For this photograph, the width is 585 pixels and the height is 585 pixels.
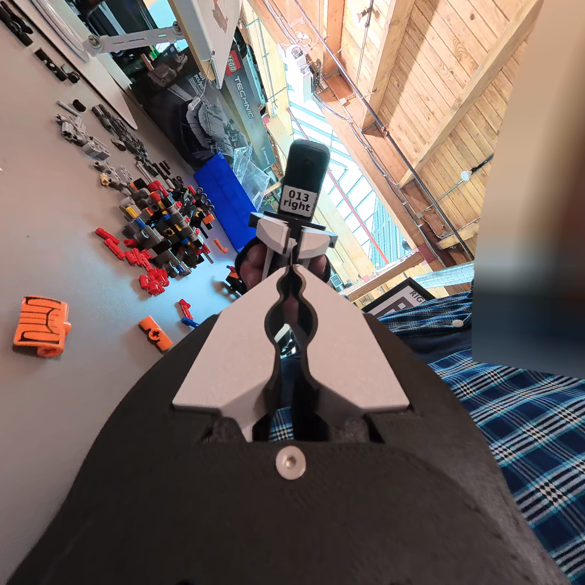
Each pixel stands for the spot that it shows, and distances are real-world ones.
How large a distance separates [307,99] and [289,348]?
4572 mm

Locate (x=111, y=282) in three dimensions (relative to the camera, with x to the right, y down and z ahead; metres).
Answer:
(-0.115, -0.006, 0.155)

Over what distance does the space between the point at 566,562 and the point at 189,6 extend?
62.6 cm

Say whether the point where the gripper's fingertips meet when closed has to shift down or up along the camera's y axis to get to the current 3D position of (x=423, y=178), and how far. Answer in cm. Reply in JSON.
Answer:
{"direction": "up", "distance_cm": 186.7}

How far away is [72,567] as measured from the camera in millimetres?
38

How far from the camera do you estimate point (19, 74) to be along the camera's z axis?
7.50 inches

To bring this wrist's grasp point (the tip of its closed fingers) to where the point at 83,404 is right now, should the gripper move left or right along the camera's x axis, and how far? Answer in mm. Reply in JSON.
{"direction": "left", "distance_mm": 86}

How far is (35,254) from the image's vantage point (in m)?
0.119

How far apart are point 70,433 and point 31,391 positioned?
0.020 m

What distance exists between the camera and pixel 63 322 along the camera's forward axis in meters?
0.104

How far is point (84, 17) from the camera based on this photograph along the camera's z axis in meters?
2.772

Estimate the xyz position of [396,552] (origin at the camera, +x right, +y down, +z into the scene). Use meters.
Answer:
(0.016, 0.041, 0.039)

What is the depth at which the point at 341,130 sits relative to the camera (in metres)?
4.532

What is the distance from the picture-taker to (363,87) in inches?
162.15

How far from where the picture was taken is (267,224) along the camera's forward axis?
0.193 metres

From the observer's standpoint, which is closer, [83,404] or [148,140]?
[83,404]

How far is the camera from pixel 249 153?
67.6cm

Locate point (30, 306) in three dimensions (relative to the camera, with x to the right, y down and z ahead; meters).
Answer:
(-0.105, 0.006, 0.098)

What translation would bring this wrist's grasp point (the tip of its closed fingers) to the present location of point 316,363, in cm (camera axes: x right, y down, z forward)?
(0.7, 3.7, -7.7)

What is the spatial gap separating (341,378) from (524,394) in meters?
0.212

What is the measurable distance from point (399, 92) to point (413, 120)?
0.430m

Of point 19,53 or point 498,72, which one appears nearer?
point 19,53

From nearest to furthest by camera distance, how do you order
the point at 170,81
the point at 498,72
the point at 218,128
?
the point at 170,81 < the point at 218,128 < the point at 498,72

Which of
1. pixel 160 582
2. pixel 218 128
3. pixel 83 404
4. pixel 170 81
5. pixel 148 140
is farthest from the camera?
pixel 218 128

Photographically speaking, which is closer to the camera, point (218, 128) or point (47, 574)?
point (47, 574)

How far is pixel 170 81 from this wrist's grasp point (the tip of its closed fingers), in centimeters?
67.9

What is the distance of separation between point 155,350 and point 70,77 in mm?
338
